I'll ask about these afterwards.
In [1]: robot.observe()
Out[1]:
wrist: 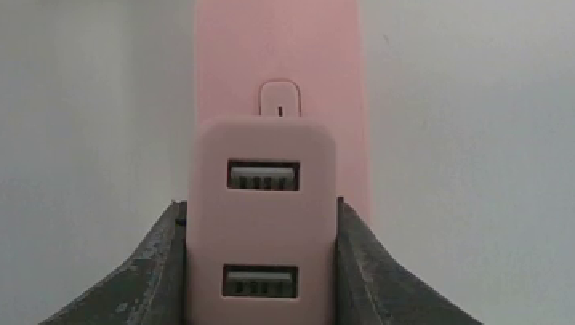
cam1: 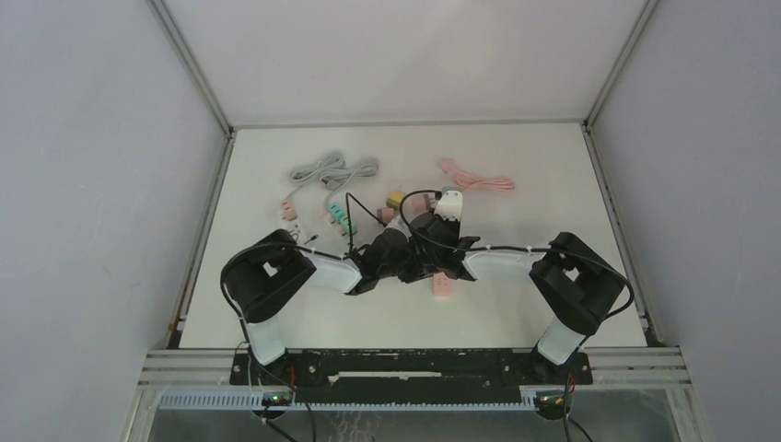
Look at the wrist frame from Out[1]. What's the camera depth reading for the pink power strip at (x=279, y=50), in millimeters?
179

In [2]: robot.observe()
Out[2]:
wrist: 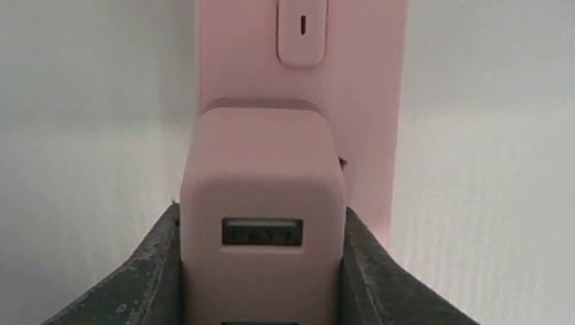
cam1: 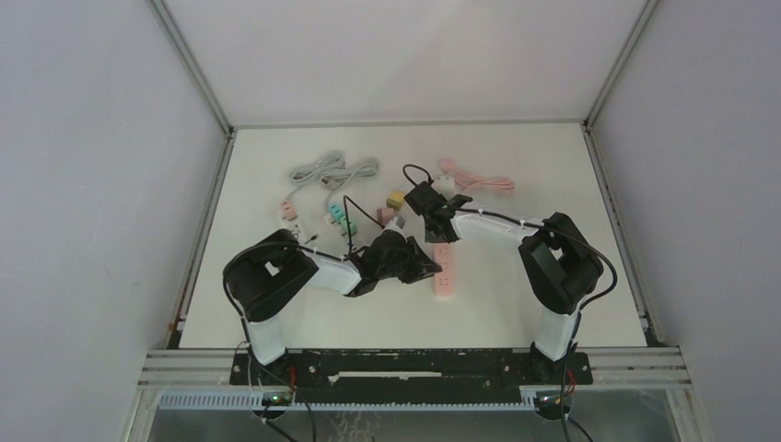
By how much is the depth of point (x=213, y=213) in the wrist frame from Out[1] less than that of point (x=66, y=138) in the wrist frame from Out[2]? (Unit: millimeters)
43

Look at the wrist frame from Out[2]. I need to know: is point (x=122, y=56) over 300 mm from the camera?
No.

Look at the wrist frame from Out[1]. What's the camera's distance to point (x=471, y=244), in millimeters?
201

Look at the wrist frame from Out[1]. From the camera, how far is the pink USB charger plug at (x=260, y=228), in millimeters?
117

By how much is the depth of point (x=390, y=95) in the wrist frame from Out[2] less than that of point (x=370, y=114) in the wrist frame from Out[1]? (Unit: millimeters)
71

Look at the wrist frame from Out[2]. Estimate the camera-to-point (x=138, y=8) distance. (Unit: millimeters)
152

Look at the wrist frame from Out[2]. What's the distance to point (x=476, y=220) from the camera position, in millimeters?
181

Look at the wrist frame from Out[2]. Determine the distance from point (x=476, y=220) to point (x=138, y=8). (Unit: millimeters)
100

